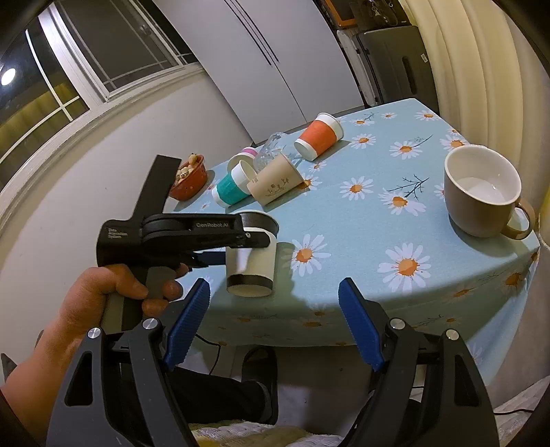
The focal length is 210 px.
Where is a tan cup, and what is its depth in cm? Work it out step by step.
Location: (279, 176)
Edge pixels: (254, 197), (293, 165)
Size in the image = √((293 - 254)² + (197 - 165)²) = 50 px
Physical size ≈ 8.6 cm
Distance from the camera = focal length · physical size / size in the image = 210 · 8.6 / 50 = 36.1 cm
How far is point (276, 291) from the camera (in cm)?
25.8
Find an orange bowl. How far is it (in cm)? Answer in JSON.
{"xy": [195, 180], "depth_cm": 59.7}
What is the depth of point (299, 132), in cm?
46.0
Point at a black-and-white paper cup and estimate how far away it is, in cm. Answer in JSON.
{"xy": [249, 267], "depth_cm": 22.2}
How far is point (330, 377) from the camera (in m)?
0.47
